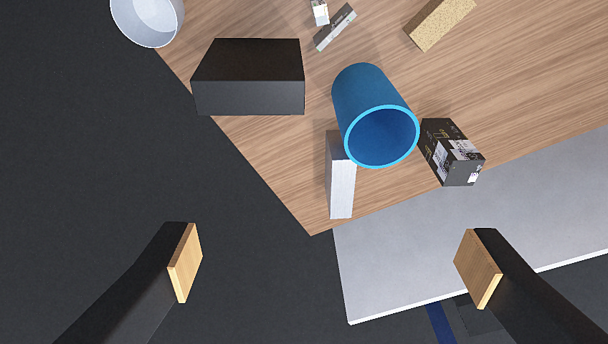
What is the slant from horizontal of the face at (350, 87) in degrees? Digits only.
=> 89
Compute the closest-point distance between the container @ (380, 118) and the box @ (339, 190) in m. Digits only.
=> 0.03
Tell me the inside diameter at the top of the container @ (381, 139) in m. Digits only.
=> 0.09
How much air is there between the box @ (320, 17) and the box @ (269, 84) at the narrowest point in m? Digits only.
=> 0.04
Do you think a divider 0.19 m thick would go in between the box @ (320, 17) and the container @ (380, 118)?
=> No
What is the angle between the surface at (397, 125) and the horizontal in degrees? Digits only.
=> 89
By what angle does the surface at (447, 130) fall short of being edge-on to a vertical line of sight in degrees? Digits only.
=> 0
